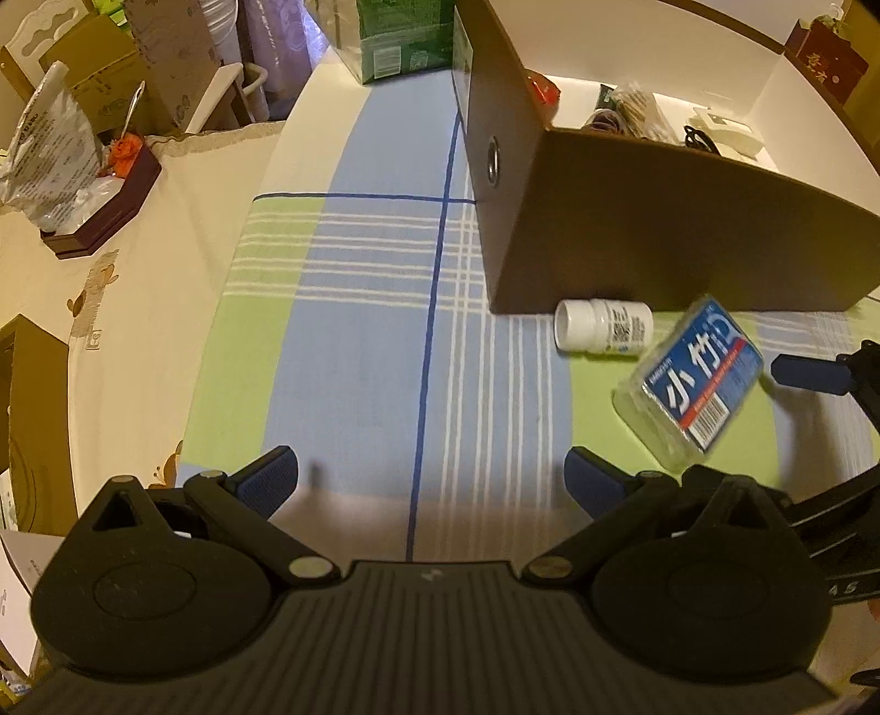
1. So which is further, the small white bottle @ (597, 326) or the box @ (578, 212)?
The small white bottle.
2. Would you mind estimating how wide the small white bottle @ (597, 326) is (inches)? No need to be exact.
1 in.
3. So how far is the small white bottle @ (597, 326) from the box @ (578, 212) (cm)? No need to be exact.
7 cm.
